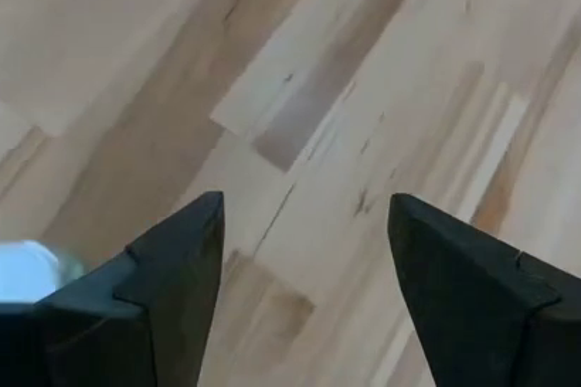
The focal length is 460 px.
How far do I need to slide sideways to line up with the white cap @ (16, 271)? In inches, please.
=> From here, 3.1 inches left.
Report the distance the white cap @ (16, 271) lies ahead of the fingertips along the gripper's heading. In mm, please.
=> About 6 millimeters along the axis.
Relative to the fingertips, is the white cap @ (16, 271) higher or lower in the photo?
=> The white cap @ (16, 271) is lower in the photo.
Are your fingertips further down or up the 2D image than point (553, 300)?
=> In the 2D image, the fingertips appear further up.
